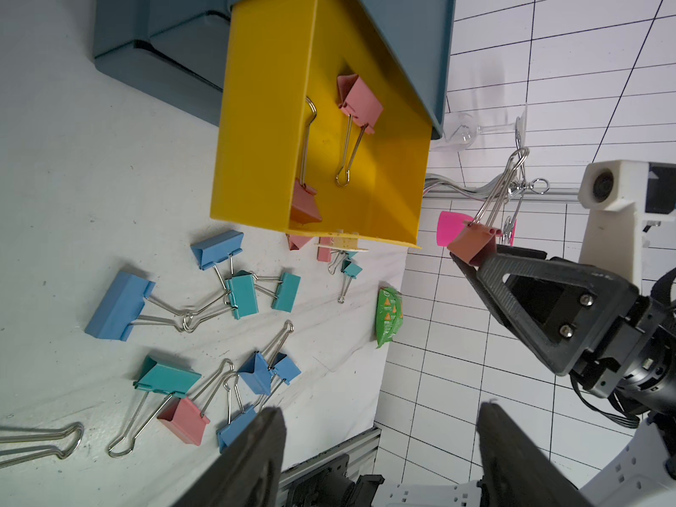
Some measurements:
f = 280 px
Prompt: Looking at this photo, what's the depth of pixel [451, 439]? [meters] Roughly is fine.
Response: Roughly 0.74 meters.

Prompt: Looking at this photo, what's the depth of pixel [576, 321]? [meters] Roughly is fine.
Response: Roughly 0.15 meters.

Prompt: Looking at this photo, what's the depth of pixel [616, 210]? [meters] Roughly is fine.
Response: Roughly 0.15 meters.

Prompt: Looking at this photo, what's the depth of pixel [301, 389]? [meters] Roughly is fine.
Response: Roughly 0.50 meters.

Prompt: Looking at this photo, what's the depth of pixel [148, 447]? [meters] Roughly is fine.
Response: Roughly 0.31 meters.

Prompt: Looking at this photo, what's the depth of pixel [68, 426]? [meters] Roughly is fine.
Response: Roughly 0.25 meters.

